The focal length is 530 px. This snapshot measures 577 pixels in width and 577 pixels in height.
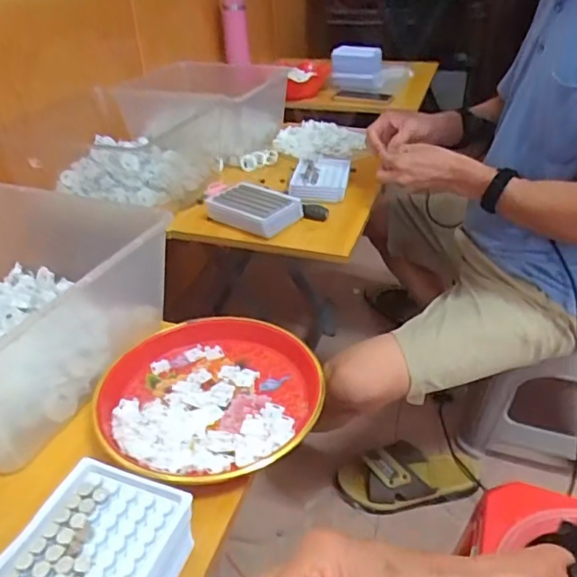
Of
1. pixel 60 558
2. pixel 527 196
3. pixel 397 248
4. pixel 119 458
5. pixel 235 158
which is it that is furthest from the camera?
pixel 397 248

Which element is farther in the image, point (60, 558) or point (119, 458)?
point (119, 458)

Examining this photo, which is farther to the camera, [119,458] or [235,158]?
[235,158]

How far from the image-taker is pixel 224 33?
1.337 meters

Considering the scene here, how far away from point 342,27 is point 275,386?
1.719m

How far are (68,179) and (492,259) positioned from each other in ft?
2.380

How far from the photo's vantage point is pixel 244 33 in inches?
52.44

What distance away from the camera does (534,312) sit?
0.812 m

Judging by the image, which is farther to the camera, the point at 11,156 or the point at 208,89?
the point at 208,89

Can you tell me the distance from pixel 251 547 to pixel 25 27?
117.6 centimetres

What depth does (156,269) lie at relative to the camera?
0.608 metres

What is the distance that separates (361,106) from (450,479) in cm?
91.1

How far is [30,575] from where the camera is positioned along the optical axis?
1.090ft

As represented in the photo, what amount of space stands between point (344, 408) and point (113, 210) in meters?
0.424

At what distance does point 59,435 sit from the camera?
0.507 m

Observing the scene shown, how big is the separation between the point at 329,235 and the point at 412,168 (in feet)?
0.533

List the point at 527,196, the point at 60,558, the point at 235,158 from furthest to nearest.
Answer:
1. the point at 235,158
2. the point at 527,196
3. the point at 60,558

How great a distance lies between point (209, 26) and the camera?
1305 millimetres

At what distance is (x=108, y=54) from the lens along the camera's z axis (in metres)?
1.189

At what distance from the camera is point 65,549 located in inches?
13.63

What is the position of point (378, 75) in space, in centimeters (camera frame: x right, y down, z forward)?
(24.0, -56.8, 140.4)

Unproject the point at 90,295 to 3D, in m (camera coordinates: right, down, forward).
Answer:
(-0.228, 0.008, 0.606)

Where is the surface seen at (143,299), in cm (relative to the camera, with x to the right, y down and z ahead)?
(-17.3, 1.3, 62.9)
